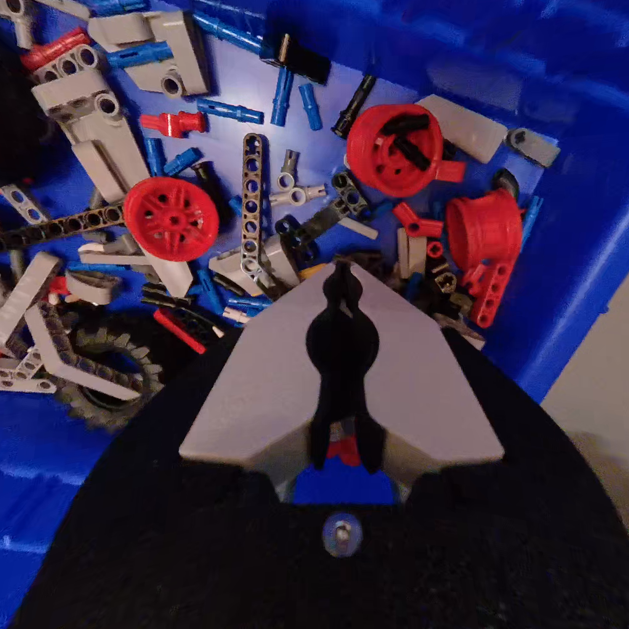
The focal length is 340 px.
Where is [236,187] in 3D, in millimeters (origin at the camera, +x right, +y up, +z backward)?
(-32, 55, -147)

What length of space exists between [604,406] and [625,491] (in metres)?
0.093

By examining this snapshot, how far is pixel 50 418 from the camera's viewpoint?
184 mm

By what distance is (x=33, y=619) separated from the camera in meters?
0.049

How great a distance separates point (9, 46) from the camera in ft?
0.423

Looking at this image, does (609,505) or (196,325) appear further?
(196,325)

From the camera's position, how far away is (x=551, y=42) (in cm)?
7.0

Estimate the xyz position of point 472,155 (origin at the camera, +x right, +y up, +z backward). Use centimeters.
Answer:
(6.5, 6.6, -13.1)

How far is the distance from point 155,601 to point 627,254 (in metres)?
0.149

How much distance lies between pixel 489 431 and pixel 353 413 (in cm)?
10.1

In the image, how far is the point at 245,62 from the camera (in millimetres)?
127

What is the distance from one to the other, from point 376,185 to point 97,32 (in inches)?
4.41

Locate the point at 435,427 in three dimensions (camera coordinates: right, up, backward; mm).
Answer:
(25, -23, -69)

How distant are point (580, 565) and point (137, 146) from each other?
0.174 metres

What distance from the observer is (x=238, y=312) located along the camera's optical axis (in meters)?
0.168

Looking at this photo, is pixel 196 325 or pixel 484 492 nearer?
pixel 484 492

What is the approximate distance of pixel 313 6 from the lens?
0.286 feet

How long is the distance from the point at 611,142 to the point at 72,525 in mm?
175

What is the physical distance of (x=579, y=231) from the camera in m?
0.115

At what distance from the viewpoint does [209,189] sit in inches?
5.62
